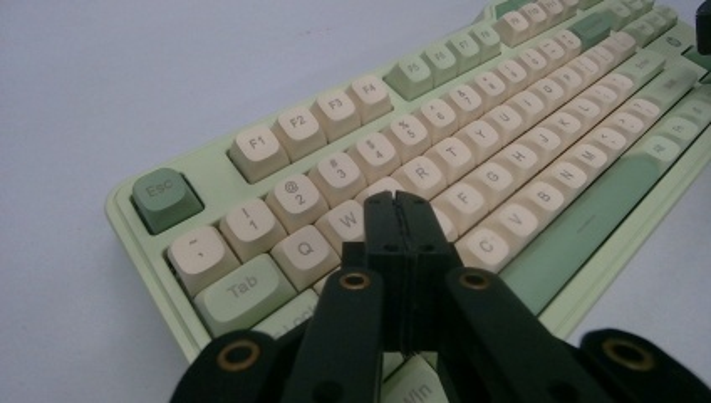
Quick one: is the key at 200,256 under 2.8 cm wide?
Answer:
Yes
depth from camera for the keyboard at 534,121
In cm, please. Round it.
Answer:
18 cm
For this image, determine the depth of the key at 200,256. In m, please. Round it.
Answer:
0.12 m
